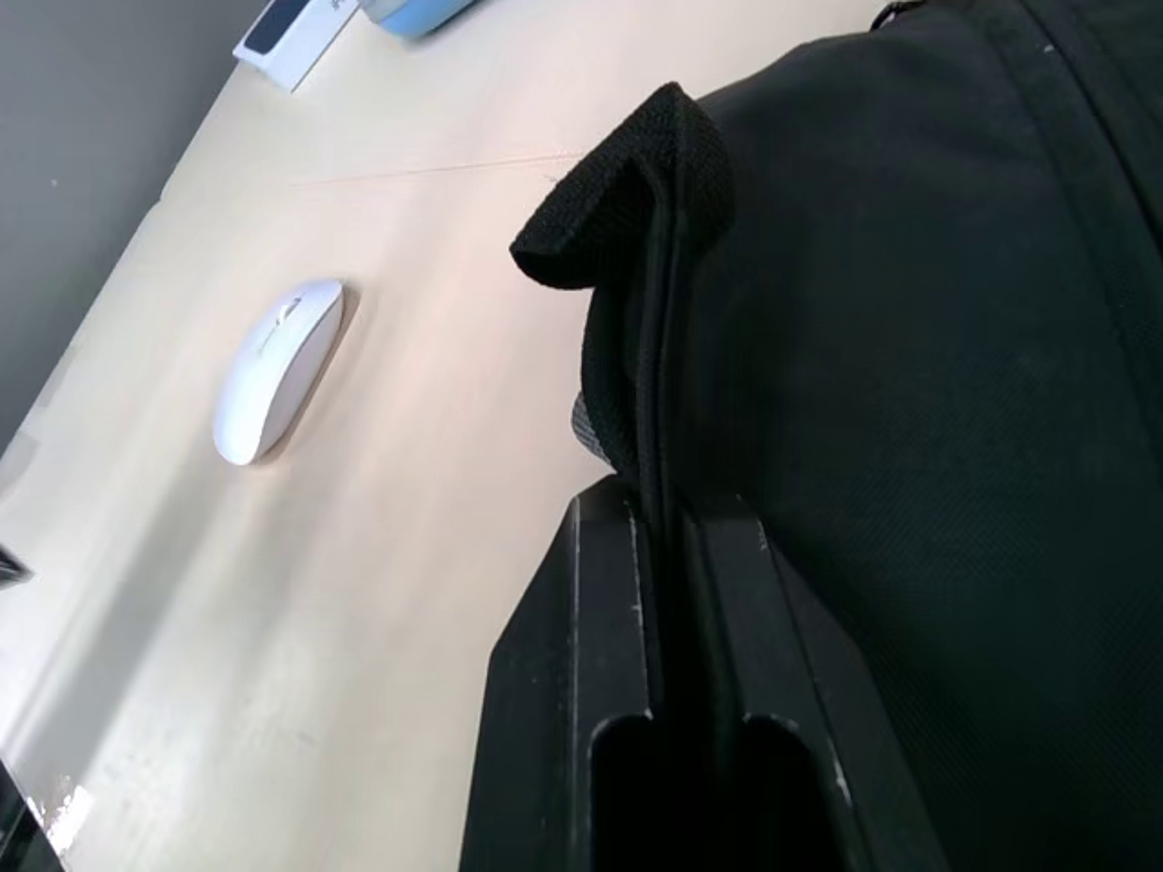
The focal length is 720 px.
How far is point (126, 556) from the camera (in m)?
0.39
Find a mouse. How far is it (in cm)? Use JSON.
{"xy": [277, 369], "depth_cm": 34.7}
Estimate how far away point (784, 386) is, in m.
0.11
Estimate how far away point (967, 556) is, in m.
0.09
